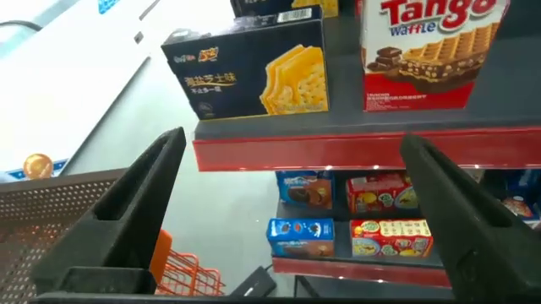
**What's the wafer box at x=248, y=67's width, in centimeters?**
I'd say 10.6 centimeters.

